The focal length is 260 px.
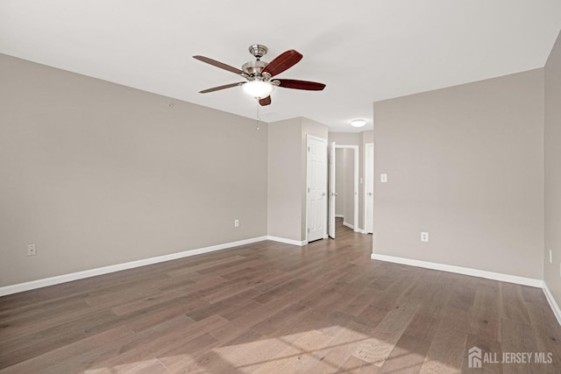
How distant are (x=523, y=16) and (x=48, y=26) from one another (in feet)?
12.8

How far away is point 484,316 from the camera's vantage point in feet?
7.63

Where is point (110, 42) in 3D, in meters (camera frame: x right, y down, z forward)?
(-1.63, -1.38, 2.52)

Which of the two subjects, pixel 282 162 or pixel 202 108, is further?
pixel 282 162

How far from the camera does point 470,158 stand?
337cm

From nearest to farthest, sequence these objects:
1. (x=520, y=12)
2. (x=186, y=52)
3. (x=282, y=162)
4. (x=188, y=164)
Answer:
(x=520, y=12)
(x=186, y=52)
(x=188, y=164)
(x=282, y=162)

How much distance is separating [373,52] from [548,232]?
8.55ft

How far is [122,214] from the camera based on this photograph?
3561 millimetres

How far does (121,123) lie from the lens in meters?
3.54

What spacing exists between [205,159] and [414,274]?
11.8 feet

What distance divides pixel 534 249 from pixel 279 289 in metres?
2.93

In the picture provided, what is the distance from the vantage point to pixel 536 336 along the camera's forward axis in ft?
6.59

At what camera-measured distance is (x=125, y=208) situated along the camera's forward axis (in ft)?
11.8

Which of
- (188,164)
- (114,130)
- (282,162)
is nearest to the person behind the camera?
(114,130)

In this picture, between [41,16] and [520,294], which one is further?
[520,294]

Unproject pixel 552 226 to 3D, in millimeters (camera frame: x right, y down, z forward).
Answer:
(2629, 381, 2543)

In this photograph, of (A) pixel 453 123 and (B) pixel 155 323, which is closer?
(B) pixel 155 323

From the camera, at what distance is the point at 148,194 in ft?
12.5

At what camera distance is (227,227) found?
193 inches

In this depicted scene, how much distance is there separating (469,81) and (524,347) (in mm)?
2934

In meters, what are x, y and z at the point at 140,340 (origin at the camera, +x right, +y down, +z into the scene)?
(-1.04, 1.14, 1.95)

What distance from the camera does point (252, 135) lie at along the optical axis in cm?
532

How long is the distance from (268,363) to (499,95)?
3.84m
